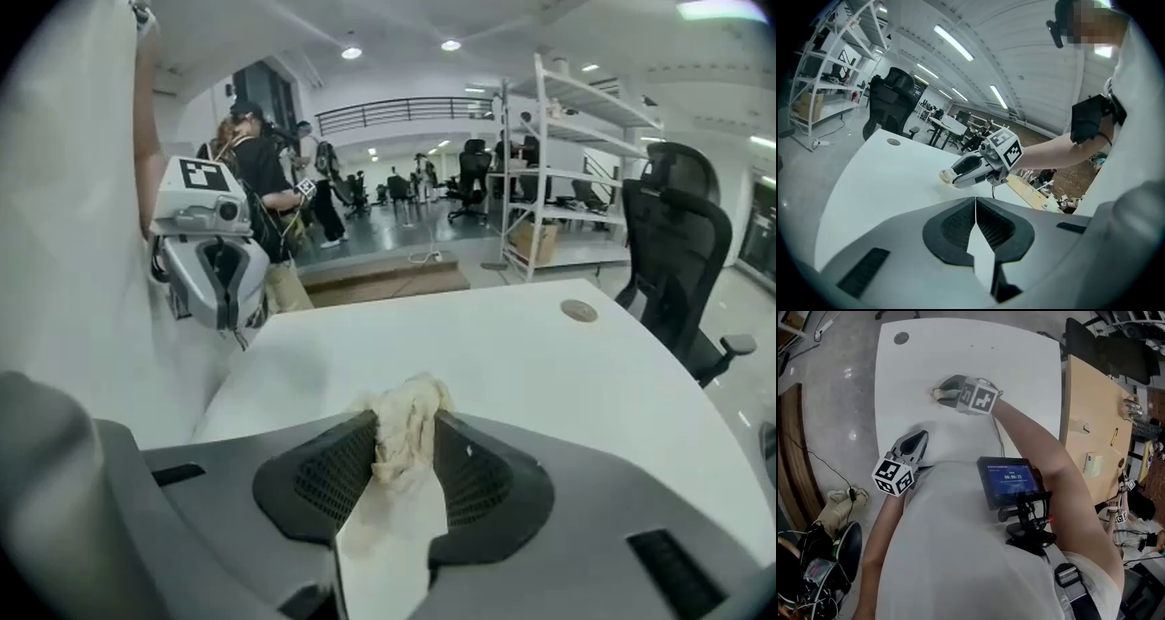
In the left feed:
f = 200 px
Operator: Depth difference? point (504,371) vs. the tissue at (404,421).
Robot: ~3.3 inches
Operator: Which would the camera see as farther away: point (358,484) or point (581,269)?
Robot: point (581,269)
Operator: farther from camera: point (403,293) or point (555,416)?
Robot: point (403,293)
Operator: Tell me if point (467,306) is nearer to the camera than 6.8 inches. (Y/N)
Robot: N
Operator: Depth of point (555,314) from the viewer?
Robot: ~9.4 inches
